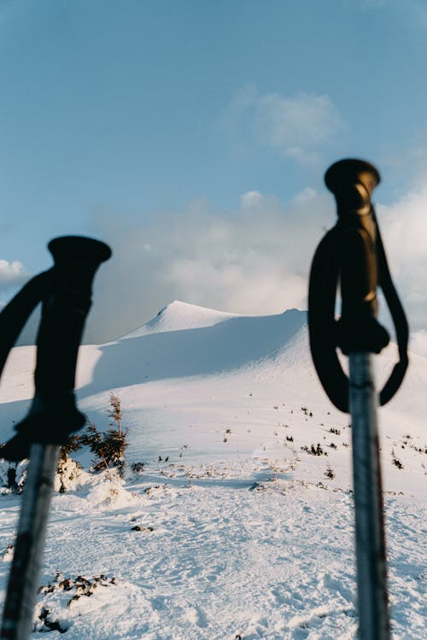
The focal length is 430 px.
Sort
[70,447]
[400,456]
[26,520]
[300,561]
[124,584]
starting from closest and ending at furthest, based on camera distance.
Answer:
[26,520] < [124,584] < [300,561] < [70,447] < [400,456]

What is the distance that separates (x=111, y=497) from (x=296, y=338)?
36.3m

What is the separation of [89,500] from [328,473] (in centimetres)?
622

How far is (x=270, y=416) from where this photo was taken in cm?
2014

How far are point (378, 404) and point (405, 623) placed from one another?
3.75m

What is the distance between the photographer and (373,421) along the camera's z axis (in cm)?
130

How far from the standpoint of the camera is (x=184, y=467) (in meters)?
11.6

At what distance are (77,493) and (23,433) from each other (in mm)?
8524

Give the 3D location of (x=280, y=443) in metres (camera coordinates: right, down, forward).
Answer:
(2.28, 4.19, 14.55)

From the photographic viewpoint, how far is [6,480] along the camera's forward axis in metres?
11.3

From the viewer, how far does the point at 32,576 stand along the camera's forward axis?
125 cm

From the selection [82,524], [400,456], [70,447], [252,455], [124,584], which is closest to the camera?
[124,584]

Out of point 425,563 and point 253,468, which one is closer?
point 425,563

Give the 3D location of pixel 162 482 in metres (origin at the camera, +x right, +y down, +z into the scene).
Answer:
(-1.20, 3.85, 10.14)

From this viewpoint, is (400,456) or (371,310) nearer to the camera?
(371,310)

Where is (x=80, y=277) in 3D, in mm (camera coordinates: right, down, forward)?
(-455, -145, 1466)

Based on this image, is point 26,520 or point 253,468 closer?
point 26,520

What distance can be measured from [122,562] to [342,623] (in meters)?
2.67

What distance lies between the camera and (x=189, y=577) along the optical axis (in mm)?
4844

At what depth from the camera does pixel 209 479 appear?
10289mm

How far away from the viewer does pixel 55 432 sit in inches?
52.0

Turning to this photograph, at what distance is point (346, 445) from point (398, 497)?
20.3ft

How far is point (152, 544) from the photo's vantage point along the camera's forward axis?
238 inches
